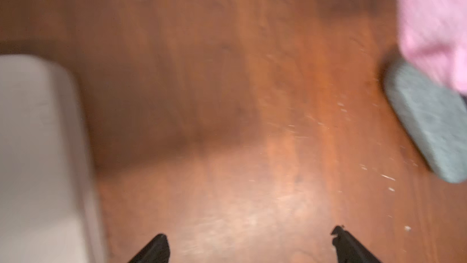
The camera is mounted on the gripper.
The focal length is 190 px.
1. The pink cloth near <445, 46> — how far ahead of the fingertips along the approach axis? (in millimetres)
43 millimetres or so.
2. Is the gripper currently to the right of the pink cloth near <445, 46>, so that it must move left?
no
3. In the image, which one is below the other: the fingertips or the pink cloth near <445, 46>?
In the image, the fingertips are below the pink cloth near <445, 46>.
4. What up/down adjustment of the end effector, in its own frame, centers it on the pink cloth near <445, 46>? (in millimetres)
It's 78 millimetres up.
